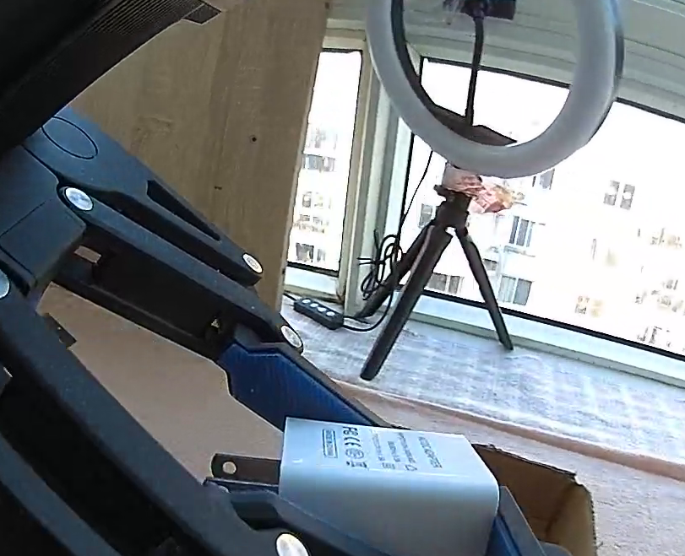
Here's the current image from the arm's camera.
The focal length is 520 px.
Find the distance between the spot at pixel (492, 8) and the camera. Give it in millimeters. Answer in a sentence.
The spot at pixel (492, 8) sits 428 millimeters from the camera.
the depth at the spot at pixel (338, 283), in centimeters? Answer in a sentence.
The camera sees the spot at pixel (338, 283) at a depth of 63.8 centimeters.
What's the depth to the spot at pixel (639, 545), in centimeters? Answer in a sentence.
Measured from the camera, the spot at pixel (639, 545) is 29.4 centimeters away.
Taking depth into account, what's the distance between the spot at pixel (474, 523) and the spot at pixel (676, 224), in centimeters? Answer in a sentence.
distance from the spot at pixel (474, 523) to the spot at pixel (676, 224) is roughly 58.4 centimeters
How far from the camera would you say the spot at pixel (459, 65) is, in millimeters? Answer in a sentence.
The distance between the lens and the spot at pixel (459, 65) is 531 millimeters.
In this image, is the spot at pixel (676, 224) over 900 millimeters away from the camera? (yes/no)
No
